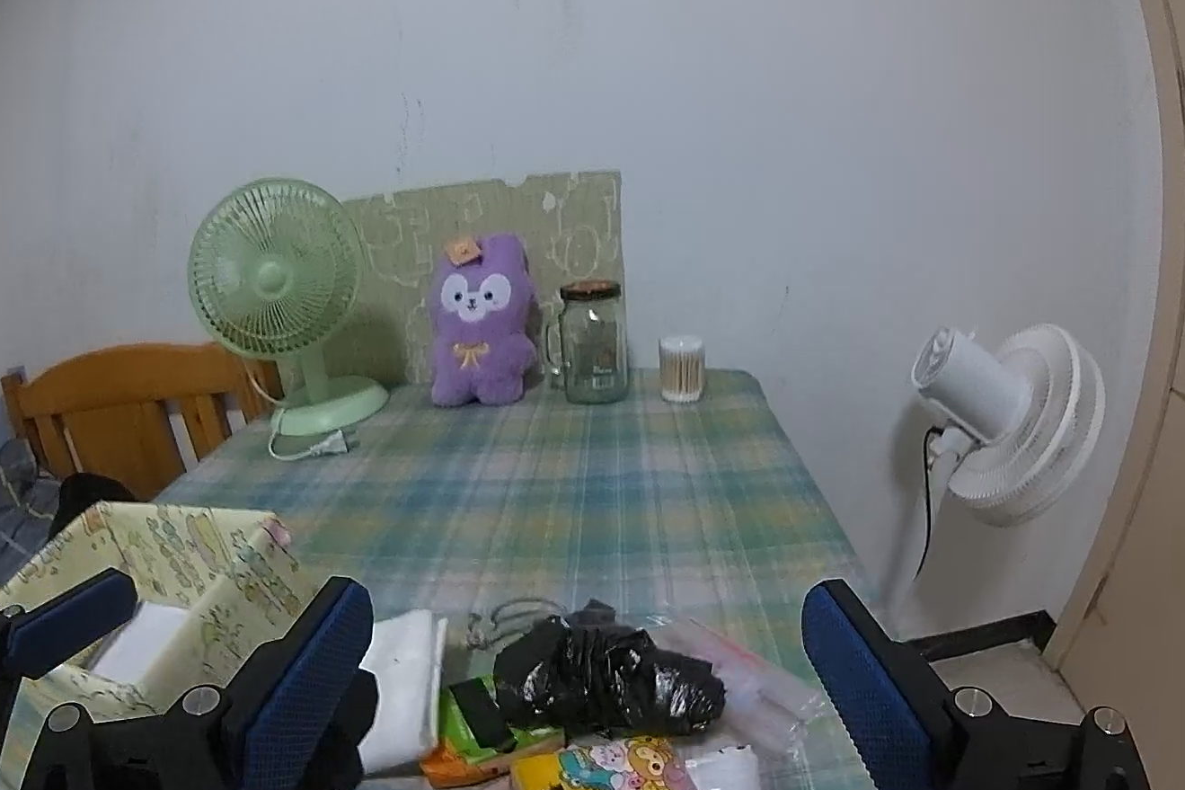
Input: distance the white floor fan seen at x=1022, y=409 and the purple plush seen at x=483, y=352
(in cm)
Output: 69.7 centimetres
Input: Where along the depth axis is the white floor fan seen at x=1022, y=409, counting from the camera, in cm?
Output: 54.5 centimetres
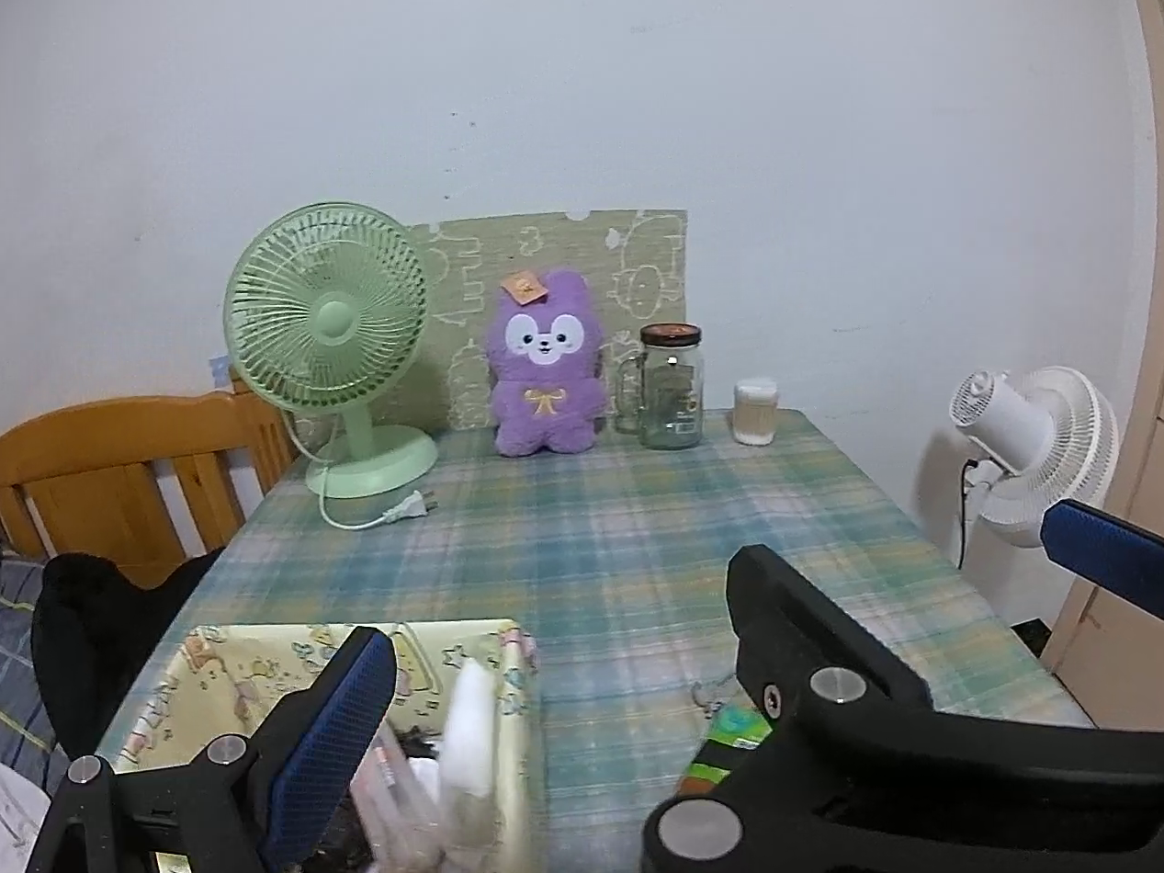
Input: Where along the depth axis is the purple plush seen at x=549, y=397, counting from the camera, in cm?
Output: 64.8 centimetres
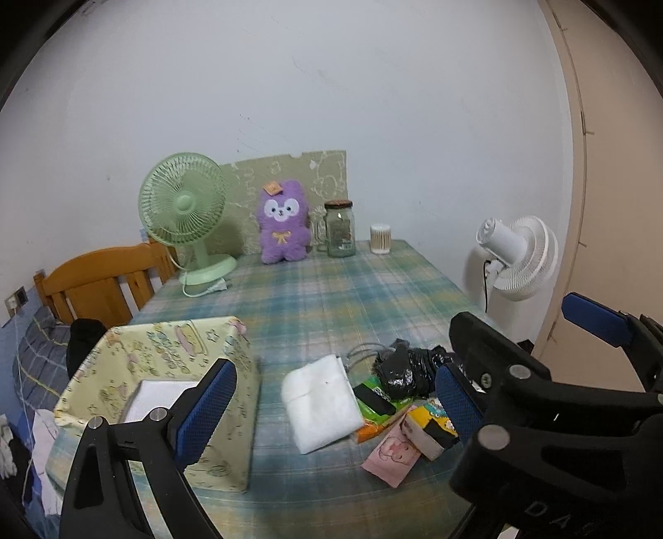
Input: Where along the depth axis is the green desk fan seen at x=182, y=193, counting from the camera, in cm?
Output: 45.0 centimetres
